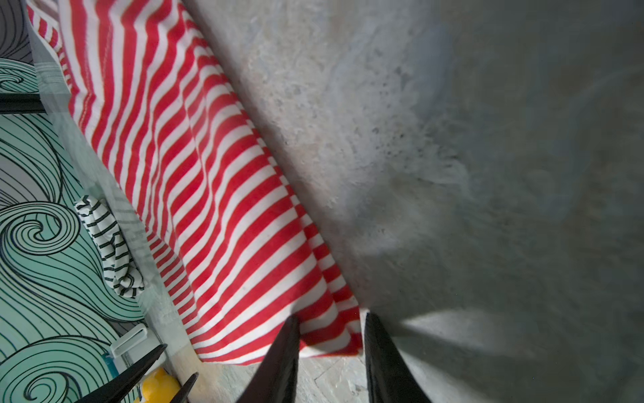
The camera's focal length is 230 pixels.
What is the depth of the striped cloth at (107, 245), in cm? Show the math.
Physical size ≈ 17.6 cm
Edge pixels: (85, 195), (131, 297)
Size in pixels = √((131 - 85)² + (297 - 195)²) = 112 px
Distance = focal length × physical size / size in pixels = 230 × 17.6 / 112 = 36.1 cm
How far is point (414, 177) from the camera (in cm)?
6.7
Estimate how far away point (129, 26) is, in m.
0.110
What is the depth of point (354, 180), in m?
0.080
